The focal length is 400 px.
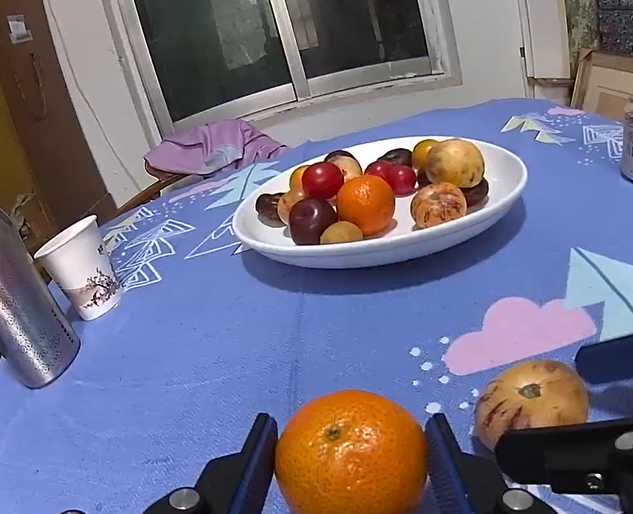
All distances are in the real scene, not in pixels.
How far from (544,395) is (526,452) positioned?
0.04 meters

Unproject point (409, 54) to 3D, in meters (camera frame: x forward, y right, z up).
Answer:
(1.417, 0.345, 0.826)

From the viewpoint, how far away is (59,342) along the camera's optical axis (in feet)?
0.94

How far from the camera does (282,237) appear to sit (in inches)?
13.72

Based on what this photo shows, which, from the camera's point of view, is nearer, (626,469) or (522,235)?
(626,469)

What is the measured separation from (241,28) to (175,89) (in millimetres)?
342

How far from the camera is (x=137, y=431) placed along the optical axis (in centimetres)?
20.3

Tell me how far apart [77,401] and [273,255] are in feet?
0.60

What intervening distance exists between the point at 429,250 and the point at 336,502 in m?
0.18

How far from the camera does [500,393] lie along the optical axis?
131 mm

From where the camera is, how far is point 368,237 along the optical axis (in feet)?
0.99

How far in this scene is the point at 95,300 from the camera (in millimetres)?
340

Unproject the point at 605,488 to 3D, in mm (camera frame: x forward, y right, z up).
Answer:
(60, 65, -49)

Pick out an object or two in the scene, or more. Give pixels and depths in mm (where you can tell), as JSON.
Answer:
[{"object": "white dish", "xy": [382, 244], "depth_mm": 232}, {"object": "paper cup", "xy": [82, 266], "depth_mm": 324}, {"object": "steel bottle", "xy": [1, 276]}, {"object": "worktop", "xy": [240, 353], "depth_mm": 239}, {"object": "orange", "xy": [353, 463], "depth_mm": 93}]

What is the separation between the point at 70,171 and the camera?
1138mm

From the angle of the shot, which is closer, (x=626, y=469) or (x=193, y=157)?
(x=626, y=469)

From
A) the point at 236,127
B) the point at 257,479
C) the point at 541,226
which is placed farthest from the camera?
the point at 236,127

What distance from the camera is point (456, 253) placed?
27.1 cm
